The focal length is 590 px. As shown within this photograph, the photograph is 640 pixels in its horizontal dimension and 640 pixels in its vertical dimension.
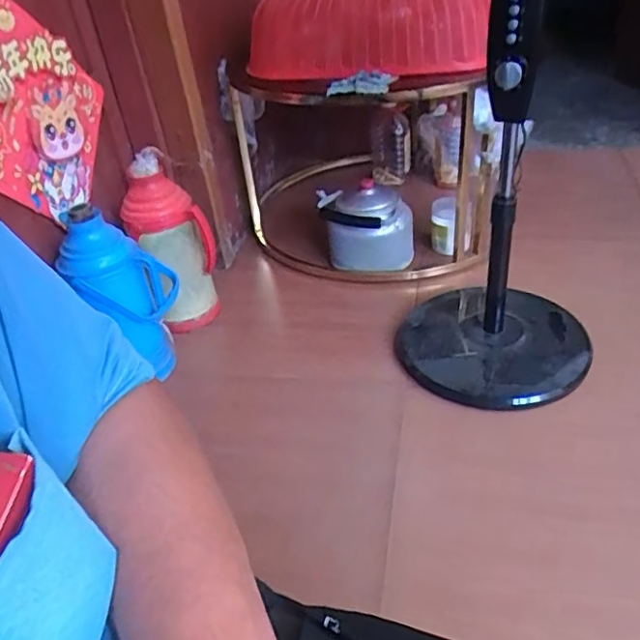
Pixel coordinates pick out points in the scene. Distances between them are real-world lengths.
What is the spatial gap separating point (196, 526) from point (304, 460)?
77.9cm

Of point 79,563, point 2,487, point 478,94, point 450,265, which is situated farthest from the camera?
point 450,265

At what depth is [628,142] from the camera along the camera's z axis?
209.5 cm

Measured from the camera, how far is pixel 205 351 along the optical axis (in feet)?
4.10

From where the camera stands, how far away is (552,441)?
0.98 meters

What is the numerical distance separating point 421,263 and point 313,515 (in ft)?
2.29

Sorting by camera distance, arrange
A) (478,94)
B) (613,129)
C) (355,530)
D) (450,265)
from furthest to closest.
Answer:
(613,129), (450,265), (478,94), (355,530)

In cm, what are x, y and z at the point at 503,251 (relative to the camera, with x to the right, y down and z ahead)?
(32.5, -12.1, 105.0)

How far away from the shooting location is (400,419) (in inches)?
41.53

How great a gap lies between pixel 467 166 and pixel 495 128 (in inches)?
9.20

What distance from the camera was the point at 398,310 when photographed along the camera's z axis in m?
1.31

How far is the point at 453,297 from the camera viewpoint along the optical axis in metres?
1.37

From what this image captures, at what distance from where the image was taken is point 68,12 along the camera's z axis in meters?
1.10

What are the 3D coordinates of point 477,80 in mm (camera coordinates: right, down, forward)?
(312, -475, 1173)

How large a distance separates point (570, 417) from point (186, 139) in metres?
0.95

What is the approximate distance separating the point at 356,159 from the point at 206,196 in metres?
0.69

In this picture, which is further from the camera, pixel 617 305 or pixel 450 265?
pixel 450 265

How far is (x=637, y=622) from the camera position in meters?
0.77

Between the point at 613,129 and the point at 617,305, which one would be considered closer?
the point at 617,305

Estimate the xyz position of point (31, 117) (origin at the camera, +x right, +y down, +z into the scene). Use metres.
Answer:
(-0.487, -0.342, 0.996)

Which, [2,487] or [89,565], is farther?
[89,565]

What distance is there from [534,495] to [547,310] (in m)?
0.42

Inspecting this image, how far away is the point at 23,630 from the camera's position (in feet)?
0.68
